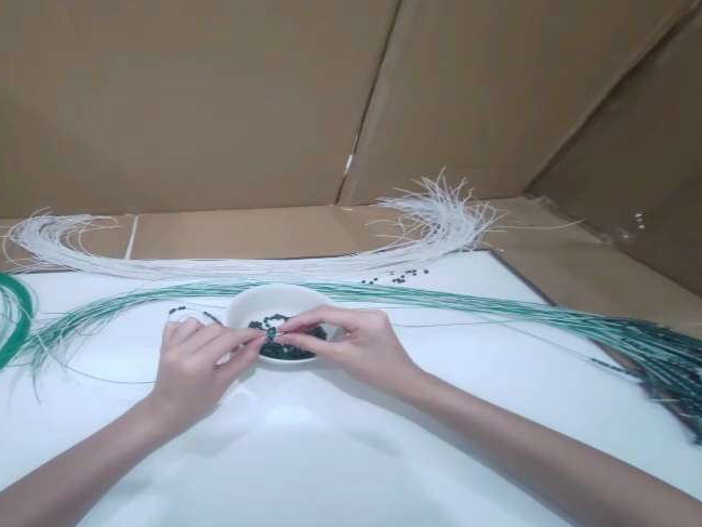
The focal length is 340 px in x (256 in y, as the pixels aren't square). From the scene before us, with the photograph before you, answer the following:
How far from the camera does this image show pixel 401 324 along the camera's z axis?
0.408 meters

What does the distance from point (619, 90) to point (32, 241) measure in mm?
855

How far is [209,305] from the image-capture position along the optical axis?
359mm

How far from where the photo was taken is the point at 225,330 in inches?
9.68

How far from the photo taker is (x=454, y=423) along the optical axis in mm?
276

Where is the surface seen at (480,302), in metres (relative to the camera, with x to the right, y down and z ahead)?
(0.139, 0.061, 0.478)

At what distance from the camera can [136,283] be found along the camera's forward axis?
1.188 feet

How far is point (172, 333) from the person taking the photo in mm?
251

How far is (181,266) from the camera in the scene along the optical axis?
39.5 cm

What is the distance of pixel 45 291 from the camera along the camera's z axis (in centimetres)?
31.8

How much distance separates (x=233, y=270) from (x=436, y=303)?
24.4 centimetres

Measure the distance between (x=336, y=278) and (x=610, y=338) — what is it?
0.903ft

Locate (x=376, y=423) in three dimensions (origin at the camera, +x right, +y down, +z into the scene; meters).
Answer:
(0.017, 0.175, 0.304)

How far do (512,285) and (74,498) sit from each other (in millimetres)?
526

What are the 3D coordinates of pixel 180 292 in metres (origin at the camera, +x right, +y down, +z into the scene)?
(-0.200, 0.048, 0.373)

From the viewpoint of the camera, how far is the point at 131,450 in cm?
20.4

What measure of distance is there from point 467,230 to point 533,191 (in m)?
0.274
